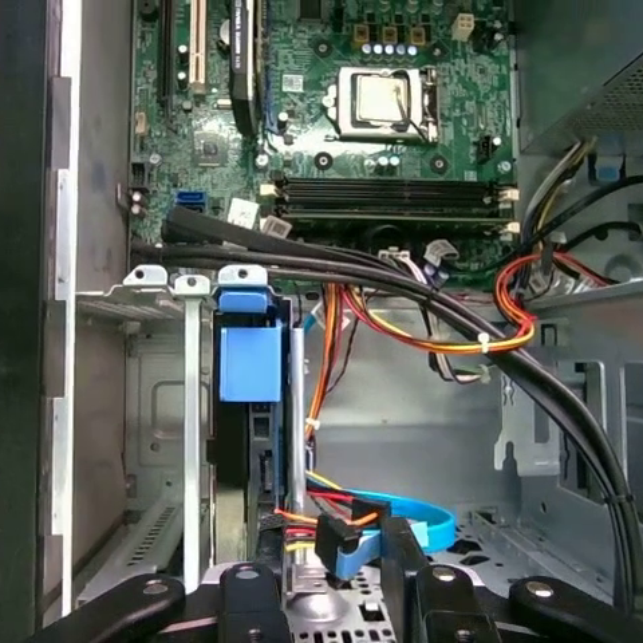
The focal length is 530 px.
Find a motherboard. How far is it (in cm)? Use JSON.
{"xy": [332, 121], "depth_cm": 33.6}
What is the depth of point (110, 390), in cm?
29.9
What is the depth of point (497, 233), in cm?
33.1
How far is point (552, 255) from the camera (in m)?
0.297
